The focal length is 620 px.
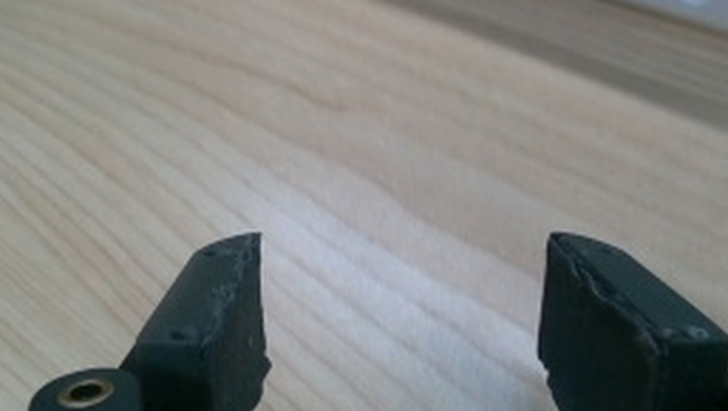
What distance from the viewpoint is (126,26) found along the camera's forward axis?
0.218 meters

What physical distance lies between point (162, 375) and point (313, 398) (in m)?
0.067

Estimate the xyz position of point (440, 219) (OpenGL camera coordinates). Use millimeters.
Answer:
(19, -4, -151)

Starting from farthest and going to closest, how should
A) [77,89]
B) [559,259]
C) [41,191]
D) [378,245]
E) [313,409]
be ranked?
1. [77,89]
2. [41,191]
3. [378,245]
4. [313,409]
5. [559,259]

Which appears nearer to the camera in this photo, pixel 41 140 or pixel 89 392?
pixel 89 392

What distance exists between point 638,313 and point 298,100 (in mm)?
128

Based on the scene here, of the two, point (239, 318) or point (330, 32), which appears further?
point (330, 32)

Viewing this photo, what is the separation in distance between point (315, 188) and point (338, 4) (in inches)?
2.86

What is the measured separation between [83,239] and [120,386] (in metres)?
0.114

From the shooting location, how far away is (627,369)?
7.4 centimetres

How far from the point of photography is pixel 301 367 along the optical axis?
0.445ft

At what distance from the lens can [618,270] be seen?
8.5cm

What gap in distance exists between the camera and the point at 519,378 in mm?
126

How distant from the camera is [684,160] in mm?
148

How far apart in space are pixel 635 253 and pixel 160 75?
0.151m

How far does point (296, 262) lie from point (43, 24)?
15.1cm

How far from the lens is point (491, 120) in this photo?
0.165m

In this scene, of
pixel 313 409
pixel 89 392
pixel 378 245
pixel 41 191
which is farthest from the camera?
pixel 41 191

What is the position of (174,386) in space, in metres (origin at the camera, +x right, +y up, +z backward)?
(-0.022, -0.021, -0.069)

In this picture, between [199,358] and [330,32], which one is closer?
[199,358]

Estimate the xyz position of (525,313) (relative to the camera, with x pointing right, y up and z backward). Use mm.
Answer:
(35, -24, -134)

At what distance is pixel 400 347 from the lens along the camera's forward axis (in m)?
0.134

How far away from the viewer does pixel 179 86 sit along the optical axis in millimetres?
195
